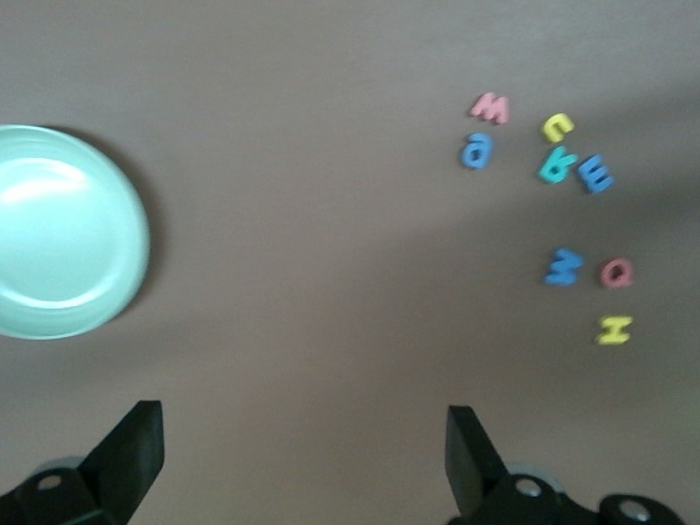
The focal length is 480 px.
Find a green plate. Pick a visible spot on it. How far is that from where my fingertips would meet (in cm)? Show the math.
Where the fingertips would meet: pixel (305, 429), depth: about 16.4 cm
Green plate: pixel (42, 235), depth: about 45.7 cm
Forward = object depth - fingertip depth = 45.7 - 16.4 = 29.3 cm
Right of the fingertips: about -27.0 cm
Down from the fingertips: about -7.3 cm
Straight-line distance = sqrt(forward^2 + right^2 + down^2) = sqrt(29.3^2 + (-27.0)^2 + (-7.3)^2) = 40.5 cm
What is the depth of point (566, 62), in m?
0.48
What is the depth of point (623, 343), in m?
0.56
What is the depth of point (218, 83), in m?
0.45
